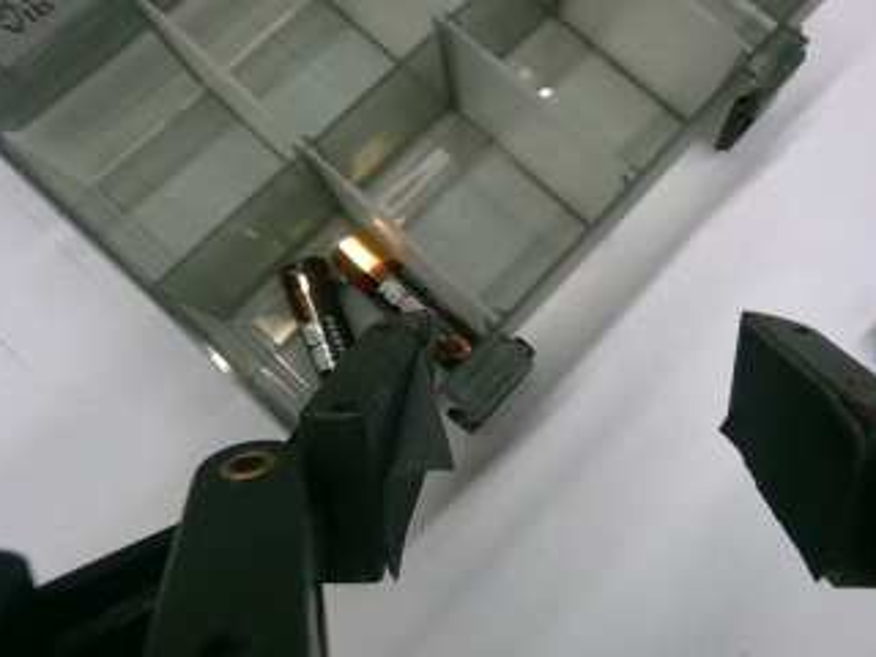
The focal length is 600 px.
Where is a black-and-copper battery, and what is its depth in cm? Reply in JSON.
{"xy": [305, 277], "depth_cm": 16.2}
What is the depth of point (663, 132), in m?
0.19
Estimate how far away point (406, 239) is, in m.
0.14
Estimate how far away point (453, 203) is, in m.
0.18
